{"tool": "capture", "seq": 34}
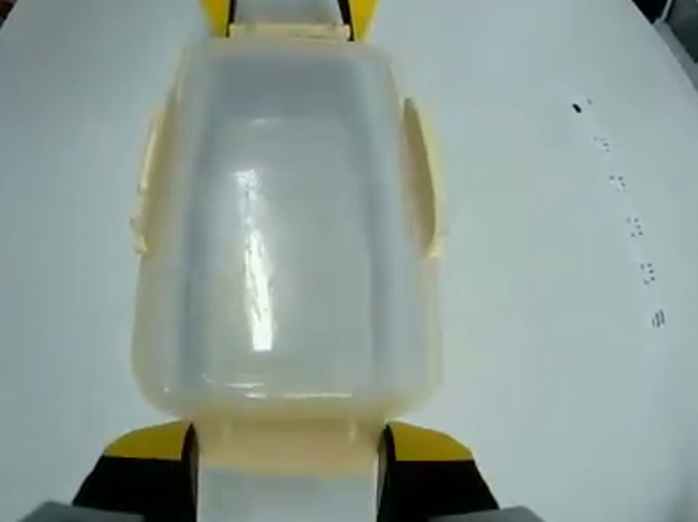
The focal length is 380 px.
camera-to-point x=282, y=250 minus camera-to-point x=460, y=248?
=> approx. -1.8 inches
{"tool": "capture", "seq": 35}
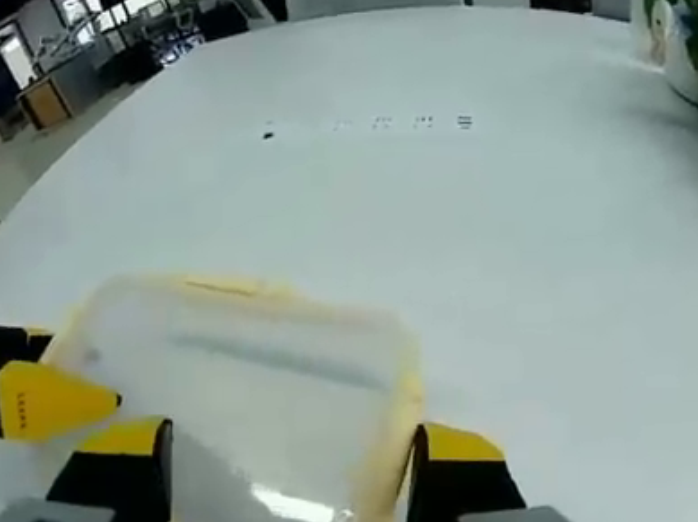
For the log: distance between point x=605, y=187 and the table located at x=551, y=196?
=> approx. 2.3 inches
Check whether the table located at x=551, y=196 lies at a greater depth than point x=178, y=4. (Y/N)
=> N
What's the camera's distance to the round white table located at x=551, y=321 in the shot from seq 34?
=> approx. 9.0 inches
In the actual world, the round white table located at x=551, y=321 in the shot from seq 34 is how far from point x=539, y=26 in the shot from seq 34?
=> approx. 14.0 inches
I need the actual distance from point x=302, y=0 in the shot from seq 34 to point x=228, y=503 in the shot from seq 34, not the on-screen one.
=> approx. 14.9 inches
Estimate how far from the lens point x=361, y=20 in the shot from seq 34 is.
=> approx. 6.8 inches
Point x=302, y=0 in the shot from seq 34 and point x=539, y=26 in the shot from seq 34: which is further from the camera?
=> point x=539, y=26 in the shot from seq 34
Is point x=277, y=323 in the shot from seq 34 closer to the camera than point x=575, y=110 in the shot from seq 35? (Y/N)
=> Y
